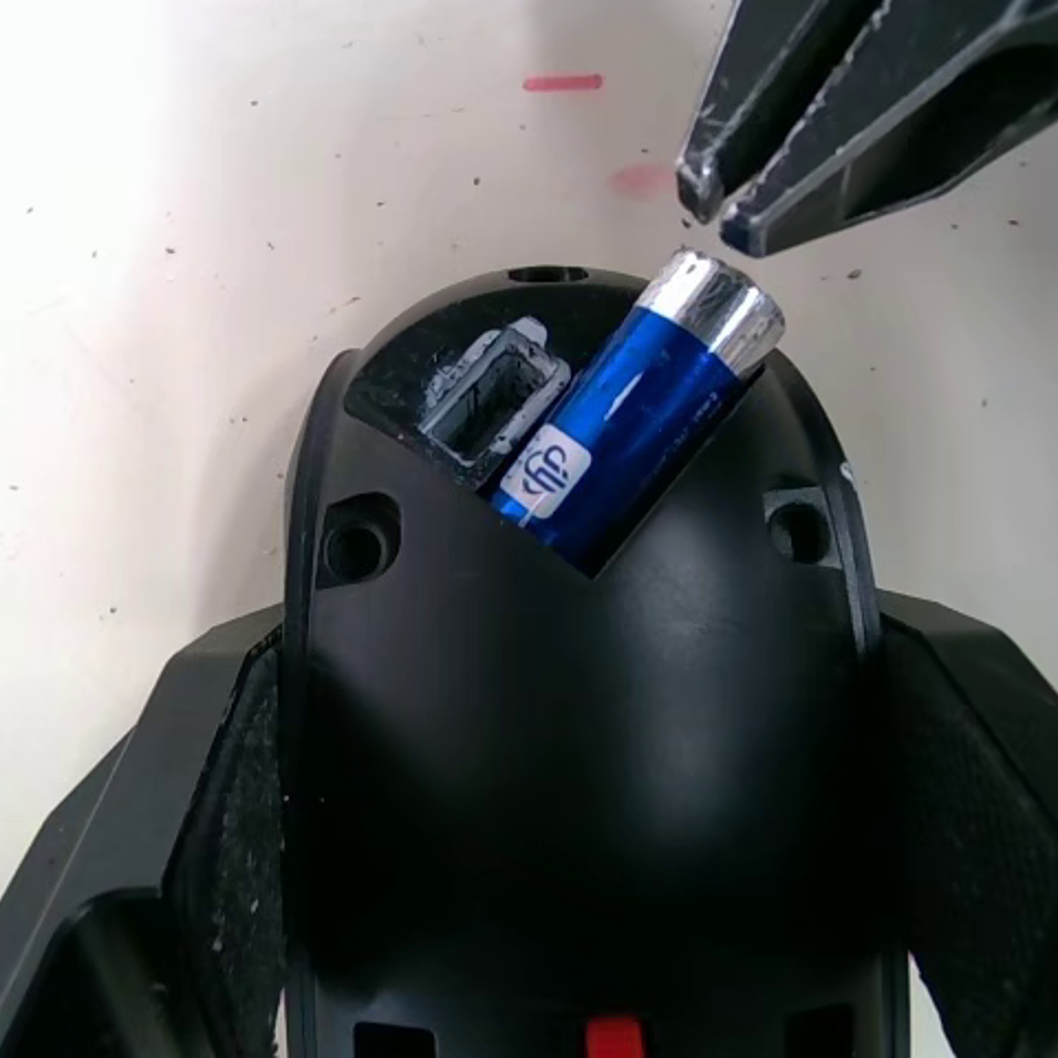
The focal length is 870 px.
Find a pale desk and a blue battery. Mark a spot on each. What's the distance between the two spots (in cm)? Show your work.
Pale desk: pixel (45, 329), depth ≈ 11.2 cm
Blue battery: pixel (627, 417), depth ≈ 8.1 cm
Offset in the image plane ≈ 7.3 cm
Depth offset = 11.2 - 8.1 = 3.1 cm
Distance = sqrt(offset in the image plane^2 + depth offset^2) = sqrt(7.3^2 + 3.1^2) = 7.9 cm
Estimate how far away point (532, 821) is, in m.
0.076
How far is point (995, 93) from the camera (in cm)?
6.8
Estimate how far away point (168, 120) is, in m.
0.120
